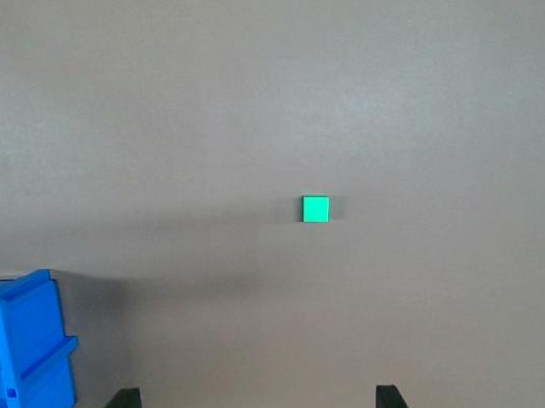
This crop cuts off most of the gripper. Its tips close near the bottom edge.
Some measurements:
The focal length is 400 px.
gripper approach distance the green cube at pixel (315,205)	0.406 metres
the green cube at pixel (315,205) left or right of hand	right
